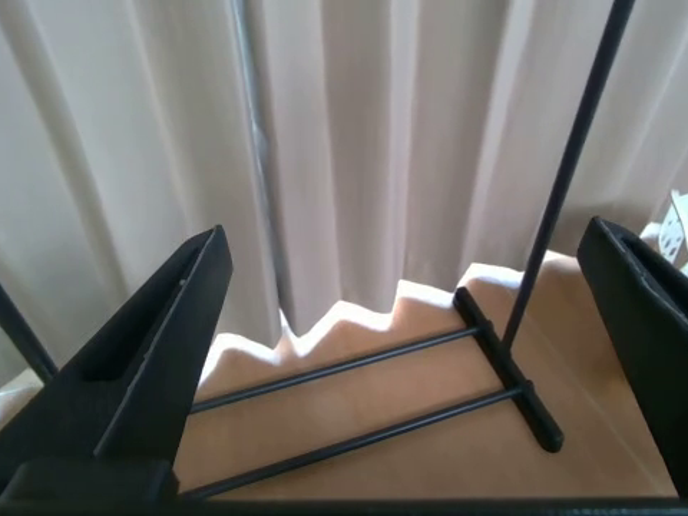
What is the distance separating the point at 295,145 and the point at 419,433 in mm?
581

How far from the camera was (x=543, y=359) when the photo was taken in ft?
3.306

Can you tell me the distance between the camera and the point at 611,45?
0.535 m

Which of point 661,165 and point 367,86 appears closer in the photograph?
point 367,86

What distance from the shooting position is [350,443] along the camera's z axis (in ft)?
2.843

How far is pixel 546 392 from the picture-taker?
3.104ft

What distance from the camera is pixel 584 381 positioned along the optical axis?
960mm

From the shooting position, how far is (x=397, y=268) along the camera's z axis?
104.2 centimetres

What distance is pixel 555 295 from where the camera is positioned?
115.0 centimetres

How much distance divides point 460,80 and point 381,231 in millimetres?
304

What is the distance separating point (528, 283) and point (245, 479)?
607 millimetres

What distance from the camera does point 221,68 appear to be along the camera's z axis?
0.621 metres

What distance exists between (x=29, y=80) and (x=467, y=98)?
0.631 metres

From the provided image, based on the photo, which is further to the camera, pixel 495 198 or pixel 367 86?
pixel 495 198

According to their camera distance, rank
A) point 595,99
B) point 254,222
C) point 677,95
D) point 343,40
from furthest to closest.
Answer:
point 677,95, point 254,222, point 343,40, point 595,99

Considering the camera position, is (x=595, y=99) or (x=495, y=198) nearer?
(x=595, y=99)

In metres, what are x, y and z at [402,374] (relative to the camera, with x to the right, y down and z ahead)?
(0.125, 0.250, 0.992)

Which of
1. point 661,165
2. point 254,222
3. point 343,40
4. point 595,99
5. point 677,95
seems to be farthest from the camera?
point 661,165

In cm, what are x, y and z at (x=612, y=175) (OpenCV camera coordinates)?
(61.6, -18.9, 103.0)

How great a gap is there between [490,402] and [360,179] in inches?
20.14

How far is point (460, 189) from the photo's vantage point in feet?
3.017

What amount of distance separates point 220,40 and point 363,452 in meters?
0.718

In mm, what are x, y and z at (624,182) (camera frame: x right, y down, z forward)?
(660, -177, 1056)
